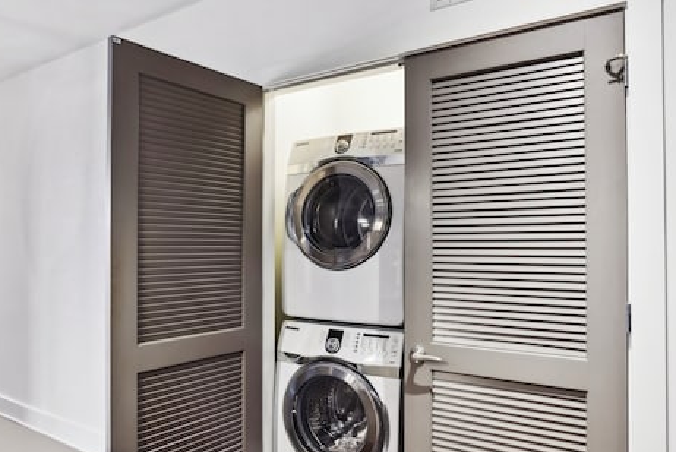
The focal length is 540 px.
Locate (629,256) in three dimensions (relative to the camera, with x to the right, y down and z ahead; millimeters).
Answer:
(846, 91, 1612)

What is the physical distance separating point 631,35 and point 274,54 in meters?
1.39

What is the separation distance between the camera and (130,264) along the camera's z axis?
1.87 meters

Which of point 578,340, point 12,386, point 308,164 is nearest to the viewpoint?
point 578,340

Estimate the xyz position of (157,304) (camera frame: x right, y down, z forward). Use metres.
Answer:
(-0.68, 0.30, 1.99)

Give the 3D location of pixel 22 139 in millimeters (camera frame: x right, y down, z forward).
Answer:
(-2085, -570, 3459)

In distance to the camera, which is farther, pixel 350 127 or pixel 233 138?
pixel 350 127

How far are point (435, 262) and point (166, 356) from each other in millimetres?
1073

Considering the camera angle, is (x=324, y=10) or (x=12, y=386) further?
(x=12, y=386)

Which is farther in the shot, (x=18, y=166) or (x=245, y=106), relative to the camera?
(x=18, y=166)

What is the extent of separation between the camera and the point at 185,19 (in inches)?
107

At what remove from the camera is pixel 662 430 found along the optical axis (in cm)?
155

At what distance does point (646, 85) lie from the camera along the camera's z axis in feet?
5.27

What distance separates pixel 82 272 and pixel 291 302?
1.33 meters

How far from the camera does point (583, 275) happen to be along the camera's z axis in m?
1.70

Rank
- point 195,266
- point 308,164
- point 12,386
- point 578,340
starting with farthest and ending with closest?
1. point 12,386
2. point 308,164
3. point 195,266
4. point 578,340

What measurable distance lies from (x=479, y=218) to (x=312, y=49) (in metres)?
1.01

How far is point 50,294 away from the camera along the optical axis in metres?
3.18

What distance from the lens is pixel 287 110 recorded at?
3143 millimetres

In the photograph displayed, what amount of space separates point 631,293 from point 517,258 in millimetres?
345

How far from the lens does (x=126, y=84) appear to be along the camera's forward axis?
186 centimetres

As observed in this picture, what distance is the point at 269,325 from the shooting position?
2485mm
